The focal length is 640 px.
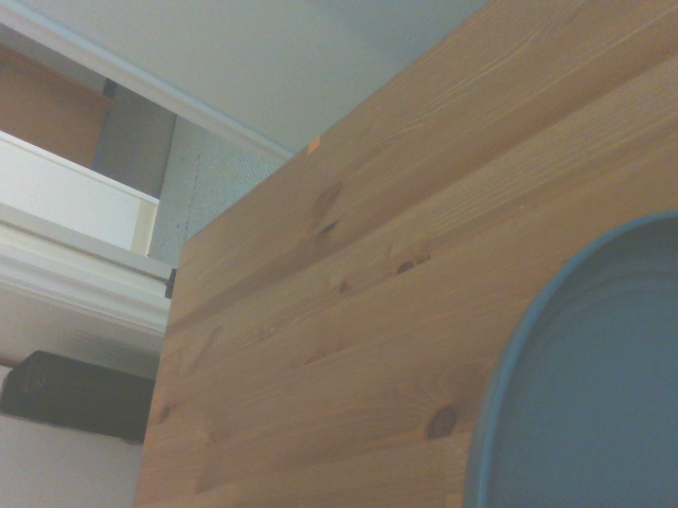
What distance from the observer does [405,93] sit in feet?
1.99

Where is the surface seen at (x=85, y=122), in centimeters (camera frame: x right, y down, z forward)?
(-193.5, -100.5, 494.0)

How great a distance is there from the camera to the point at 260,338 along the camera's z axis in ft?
2.17

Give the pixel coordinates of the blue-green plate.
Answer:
[593, 402]

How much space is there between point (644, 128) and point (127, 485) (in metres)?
2.27

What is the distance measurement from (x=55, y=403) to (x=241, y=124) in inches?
52.67

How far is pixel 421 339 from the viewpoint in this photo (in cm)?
47.4

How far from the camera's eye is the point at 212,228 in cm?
86.7

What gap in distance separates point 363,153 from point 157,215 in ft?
10.19

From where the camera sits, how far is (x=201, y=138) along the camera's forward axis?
3451 mm

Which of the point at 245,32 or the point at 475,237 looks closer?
the point at 475,237

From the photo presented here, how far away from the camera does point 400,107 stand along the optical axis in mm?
606

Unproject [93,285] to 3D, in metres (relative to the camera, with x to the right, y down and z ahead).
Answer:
(-0.728, 0.094, 1.919)

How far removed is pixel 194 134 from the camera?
3.57 meters

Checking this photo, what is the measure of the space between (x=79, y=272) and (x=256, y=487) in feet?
4.98

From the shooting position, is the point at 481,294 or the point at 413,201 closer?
the point at 481,294

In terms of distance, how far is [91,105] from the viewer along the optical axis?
504.9 centimetres
